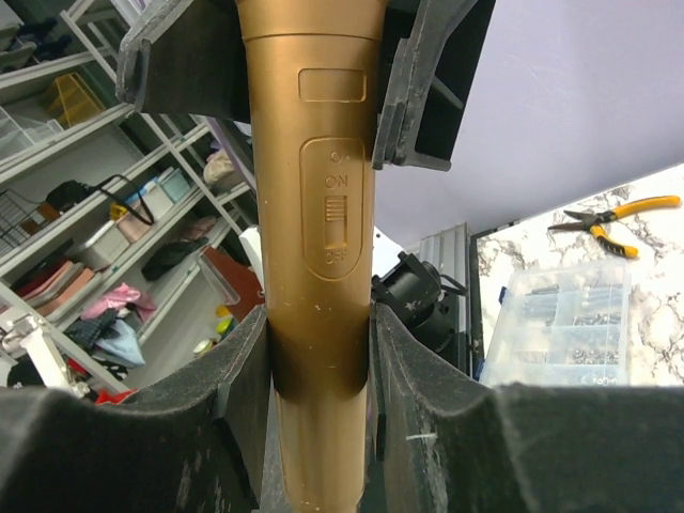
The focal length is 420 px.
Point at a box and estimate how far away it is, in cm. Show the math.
Pixel: (561, 325)
Endpoints: (497, 322), (626, 322)
Size in the image = 626 - 497 = 129 px
Actual size ≈ 13.7 cm
Depth = focal length × actual size / size in the image = 420 × 13.7 / 129 = 44.6 cm
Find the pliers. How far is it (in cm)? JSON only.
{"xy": [590, 221], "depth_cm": 59.7}
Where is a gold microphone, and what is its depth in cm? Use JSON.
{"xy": [312, 48], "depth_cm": 9.4}
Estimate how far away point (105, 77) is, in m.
2.215
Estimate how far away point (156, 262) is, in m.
2.488
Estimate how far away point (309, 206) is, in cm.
10.8
